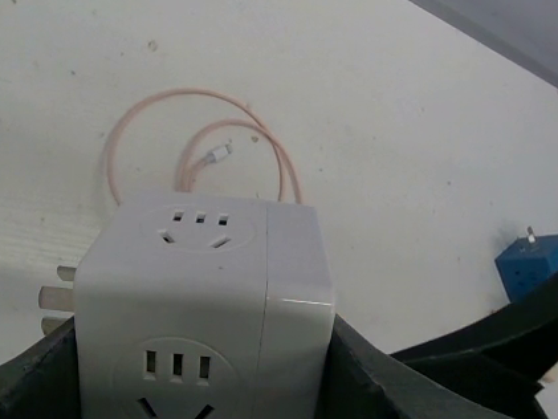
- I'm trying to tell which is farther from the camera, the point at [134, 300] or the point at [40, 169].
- the point at [40, 169]
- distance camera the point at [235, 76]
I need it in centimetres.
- 42.5 centimetres
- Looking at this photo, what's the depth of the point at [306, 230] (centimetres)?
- 14.2 centimetres
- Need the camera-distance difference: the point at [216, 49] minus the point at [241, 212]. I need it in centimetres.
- 27.1 centimetres
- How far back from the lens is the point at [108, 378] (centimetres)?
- 11.7 centimetres
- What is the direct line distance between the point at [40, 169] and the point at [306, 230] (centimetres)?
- 24.5 centimetres
